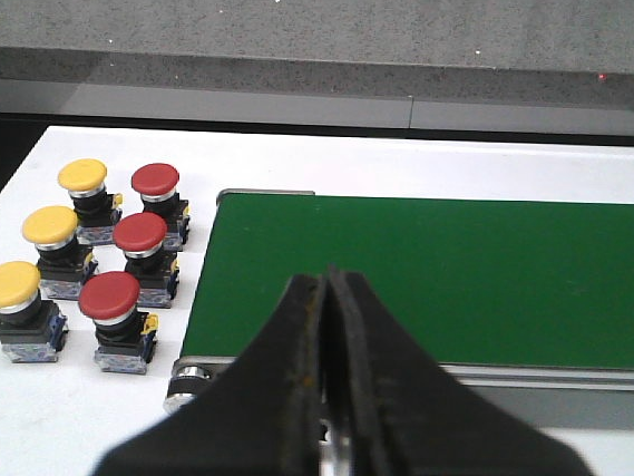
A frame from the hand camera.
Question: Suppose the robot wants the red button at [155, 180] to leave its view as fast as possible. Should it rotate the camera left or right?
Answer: Right.

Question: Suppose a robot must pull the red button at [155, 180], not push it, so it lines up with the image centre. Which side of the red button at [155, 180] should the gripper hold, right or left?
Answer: Right.

